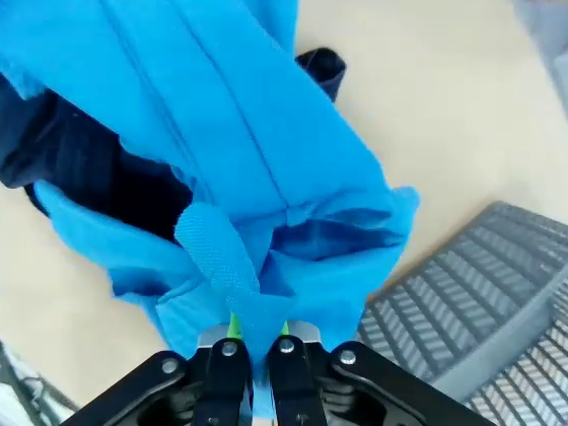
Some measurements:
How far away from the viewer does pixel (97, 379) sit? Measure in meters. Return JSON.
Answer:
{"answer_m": 0.322}
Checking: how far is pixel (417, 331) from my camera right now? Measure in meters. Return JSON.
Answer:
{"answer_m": 0.243}
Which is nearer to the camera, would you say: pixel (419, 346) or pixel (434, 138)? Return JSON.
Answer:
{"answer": "pixel (419, 346)"}
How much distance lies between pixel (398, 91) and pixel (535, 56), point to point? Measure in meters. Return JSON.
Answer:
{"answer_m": 0.148}
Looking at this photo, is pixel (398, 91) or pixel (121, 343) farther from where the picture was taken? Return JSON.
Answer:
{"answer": "pixel (121, 343)"}
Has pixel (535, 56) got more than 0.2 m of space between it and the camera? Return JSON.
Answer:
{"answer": true}
